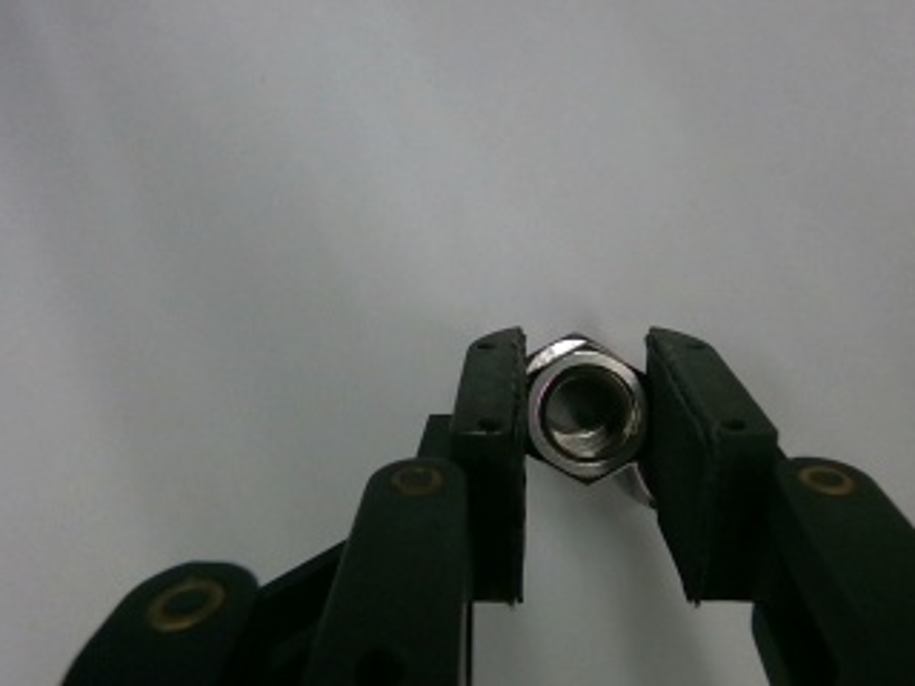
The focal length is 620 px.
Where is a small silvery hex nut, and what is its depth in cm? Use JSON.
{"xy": [587, 407], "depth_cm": 9.7}
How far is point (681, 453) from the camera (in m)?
0.080
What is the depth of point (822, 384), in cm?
12.9
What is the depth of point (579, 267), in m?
0.130
